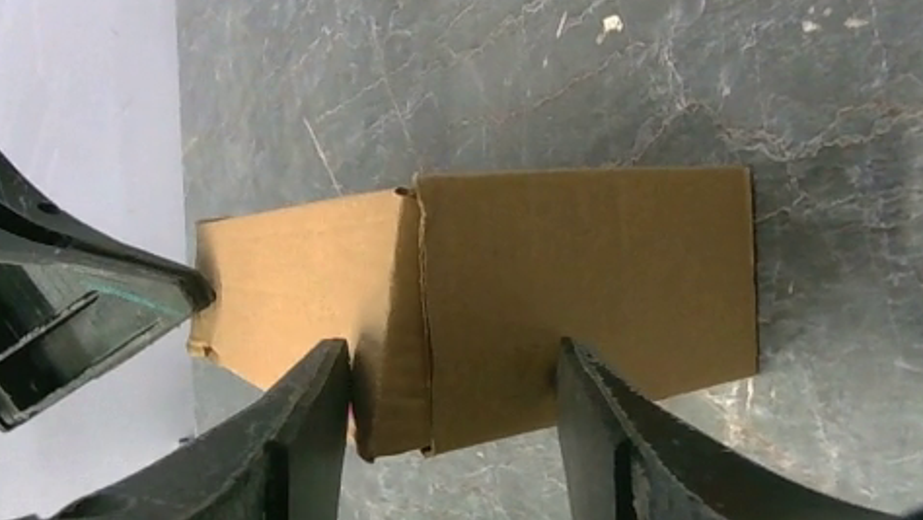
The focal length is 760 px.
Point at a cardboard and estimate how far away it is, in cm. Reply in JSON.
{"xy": [454, 281], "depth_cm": 14.0}
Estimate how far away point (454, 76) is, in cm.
29.4
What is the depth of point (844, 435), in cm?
16.6
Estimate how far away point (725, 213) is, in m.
0.176
